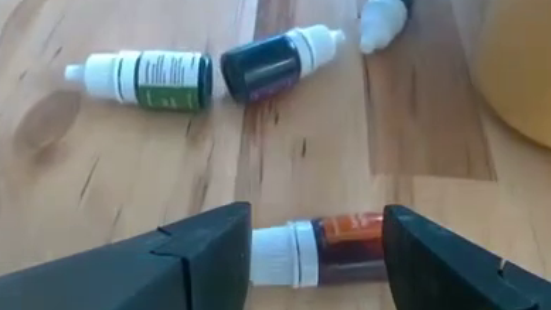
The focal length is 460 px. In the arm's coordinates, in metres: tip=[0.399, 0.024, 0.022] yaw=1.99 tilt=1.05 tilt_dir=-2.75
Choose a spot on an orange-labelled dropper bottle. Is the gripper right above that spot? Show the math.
Orange-labelled dropper bottle: at (316, 247)
Where the gripper would land: (317, 251)
Offset right in the picture ≈ 0.000 m
Offset up in the picture ≈ 0.001 m
Picture right, in the arm's axes = (cos(yaw), sin(yaw)) = (cos(1.99), sin(1.99)) = (-0.407, 0.913)
Picture up, in the arm's axes = (-sin(yaw), cos(yaw)) = (-0.913, -0.407)
Move = offset right × picture right + offset up × picture up = 0.000 × (-0.407, 0.913) + 0.001 × (-0.913, -0.407) = (-0.001, 0.000) m
Target = tip + move = (0.399, 0.024) + (-0.001, 0.000) = (0.398, 0.024) m
Length of the move = √((-0.001)² + 0.000²) = 0.001 m
Lined up (within 0.02 m)? 0.001 < 0.02, so yes
